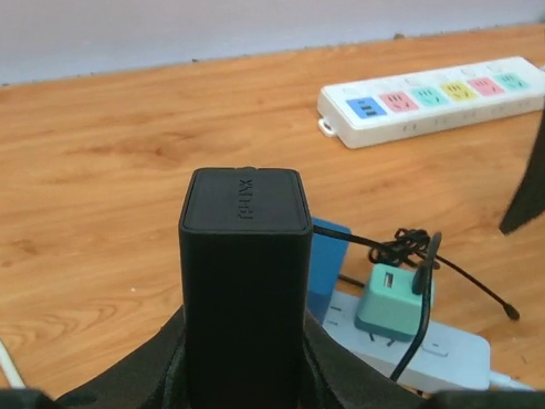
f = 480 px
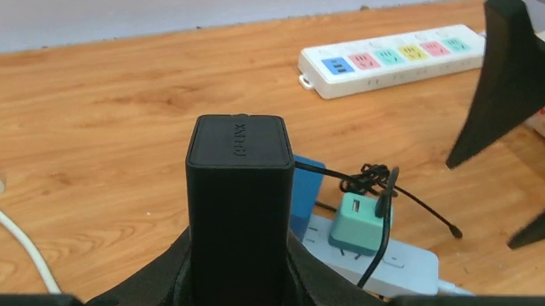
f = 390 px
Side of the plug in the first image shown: right.
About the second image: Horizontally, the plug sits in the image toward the right.
